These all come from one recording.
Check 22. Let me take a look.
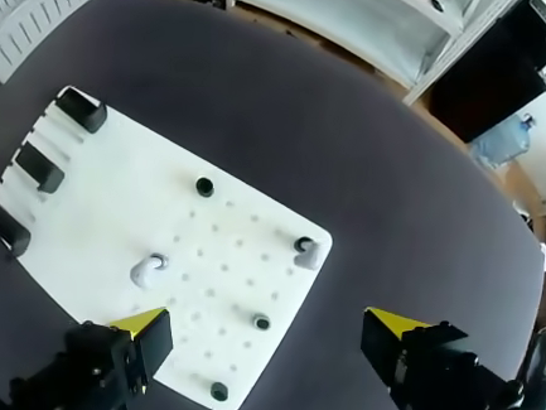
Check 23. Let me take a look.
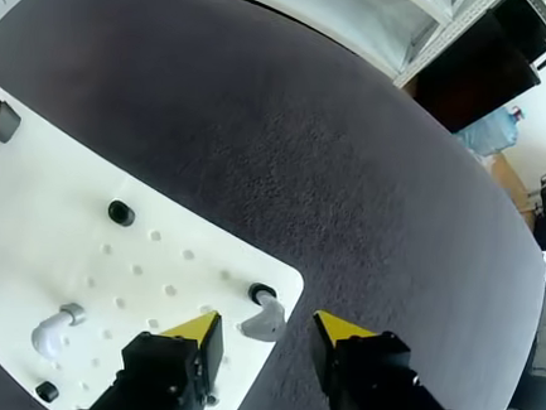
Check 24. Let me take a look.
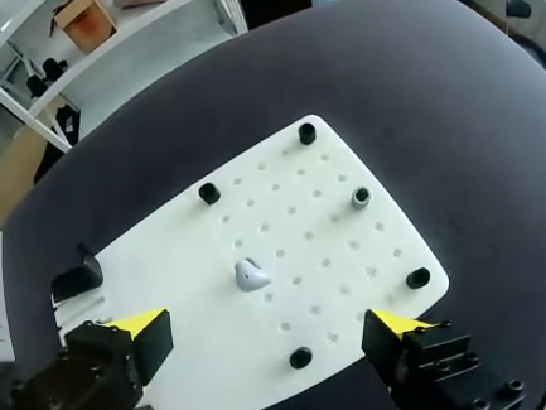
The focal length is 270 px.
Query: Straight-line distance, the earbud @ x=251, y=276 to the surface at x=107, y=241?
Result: Approximately 15.3 centimeters
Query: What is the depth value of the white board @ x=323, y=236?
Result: Approximately 16.1 centimeters
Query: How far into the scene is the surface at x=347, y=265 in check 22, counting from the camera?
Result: Approximately 19.7 centimeters
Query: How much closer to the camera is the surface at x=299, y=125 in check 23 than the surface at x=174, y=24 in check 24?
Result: 114.9 centimeters
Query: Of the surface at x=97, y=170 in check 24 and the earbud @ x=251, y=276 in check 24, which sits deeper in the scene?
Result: The surface at x=97, y=170 in check 24
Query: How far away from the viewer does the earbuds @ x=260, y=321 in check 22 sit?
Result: Approximately 16.4 centimeters
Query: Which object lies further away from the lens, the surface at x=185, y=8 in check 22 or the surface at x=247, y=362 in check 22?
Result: The surface at x=185, y=8 in check 22
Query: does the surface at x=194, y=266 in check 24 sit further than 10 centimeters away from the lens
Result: Yes
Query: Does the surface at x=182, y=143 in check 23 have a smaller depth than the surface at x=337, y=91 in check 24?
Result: Yes
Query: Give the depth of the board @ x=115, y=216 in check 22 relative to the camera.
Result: Approximately 17.3 centimeters
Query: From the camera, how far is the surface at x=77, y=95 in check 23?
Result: Approximately 13.2 centimeters
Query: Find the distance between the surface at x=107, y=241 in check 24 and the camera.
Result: Approximately 20.0 centimeters
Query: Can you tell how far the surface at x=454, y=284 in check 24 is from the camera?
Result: Approximately 13.6 centimeters
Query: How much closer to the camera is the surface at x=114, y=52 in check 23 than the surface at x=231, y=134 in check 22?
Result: 6.5 centimeters
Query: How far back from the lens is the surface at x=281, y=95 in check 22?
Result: Approximately 22.8 centimeters
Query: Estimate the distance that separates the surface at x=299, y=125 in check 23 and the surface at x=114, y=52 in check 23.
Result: Approximately 14.6 centimeters
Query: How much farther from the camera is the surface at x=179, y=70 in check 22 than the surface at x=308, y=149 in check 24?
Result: 3.2 centimeters
